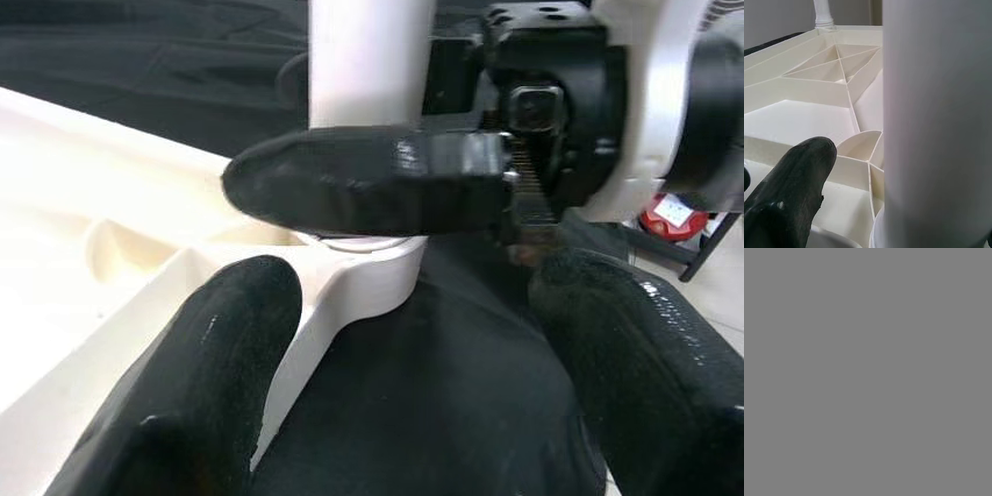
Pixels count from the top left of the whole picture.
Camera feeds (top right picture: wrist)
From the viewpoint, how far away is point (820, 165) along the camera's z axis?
76 mm

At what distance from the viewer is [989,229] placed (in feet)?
0.202

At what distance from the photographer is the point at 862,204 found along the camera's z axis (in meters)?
0.132

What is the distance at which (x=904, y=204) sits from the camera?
6.1 centimetres

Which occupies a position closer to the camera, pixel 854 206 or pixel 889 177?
pixel 889 177

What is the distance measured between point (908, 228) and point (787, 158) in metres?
0.045

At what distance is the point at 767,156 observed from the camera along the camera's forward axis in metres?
0.157

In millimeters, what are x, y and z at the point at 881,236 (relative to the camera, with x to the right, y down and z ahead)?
(5, 44, 82)

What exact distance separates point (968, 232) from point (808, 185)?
5.0cm

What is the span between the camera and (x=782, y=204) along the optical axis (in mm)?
58

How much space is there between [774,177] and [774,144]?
92 millimetres

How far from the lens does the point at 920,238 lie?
63 millimetres

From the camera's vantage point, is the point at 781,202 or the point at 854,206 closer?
the point at 781,202

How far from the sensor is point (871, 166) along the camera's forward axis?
0.124 meters

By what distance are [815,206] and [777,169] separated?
0.017 m

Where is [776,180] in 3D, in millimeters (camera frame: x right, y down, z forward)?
(-27, 17, 62)
